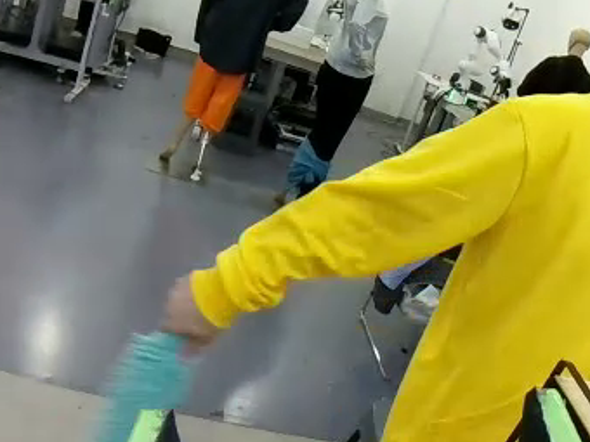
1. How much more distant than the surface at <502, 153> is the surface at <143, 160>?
about 3.27 meters
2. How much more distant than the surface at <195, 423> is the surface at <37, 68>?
about 2.88 meters
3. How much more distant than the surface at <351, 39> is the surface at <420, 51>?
about 3.47 meters
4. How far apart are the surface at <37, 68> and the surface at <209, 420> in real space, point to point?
about 3.95 meters
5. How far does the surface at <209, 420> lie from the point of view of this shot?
about 2.09 meters
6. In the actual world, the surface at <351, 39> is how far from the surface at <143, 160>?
about 1.57 meters
